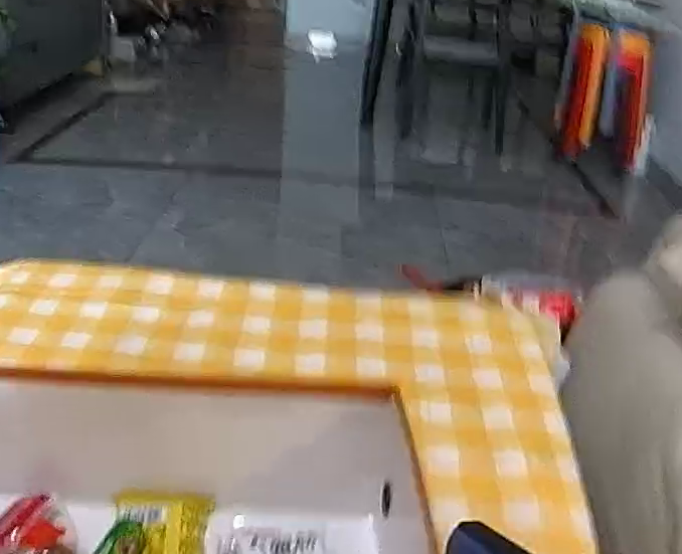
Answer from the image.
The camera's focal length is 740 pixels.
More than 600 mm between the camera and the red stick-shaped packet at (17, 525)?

no

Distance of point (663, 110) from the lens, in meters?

roughly 2.824 m

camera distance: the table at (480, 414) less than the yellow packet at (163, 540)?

no

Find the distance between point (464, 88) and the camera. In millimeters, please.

roughly 3890 mm

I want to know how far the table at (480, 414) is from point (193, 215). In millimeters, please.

roughly 1579 mm

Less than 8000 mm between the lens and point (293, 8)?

yes

